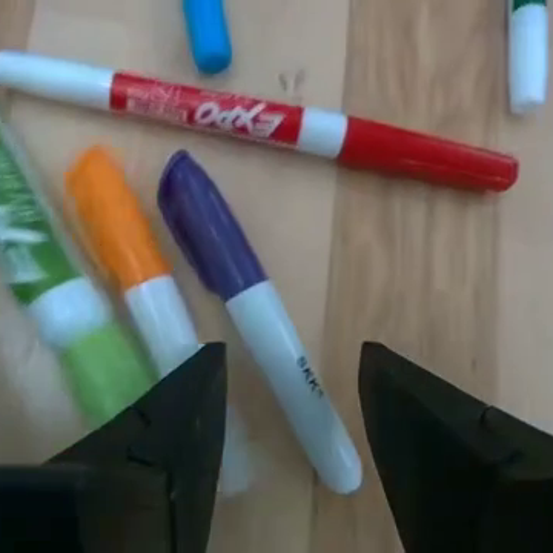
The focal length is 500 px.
If this image were shown on a transparent display and viewed from its front, is the blue marker located at (205,48) to the right or left of the orange-capped marker located at (122,248)?
=> right
From the camera's view, is it untrue that the blue marker located at (205,48) is not to the left of the orange-capped marker located at (122,248)?
=> no
With y measured upward from the image's bottom edge, which of the blue marker located at (205,48) or the orange-capped marker located at (122,248) comes first when sorting by y descending?
=> the blue marker
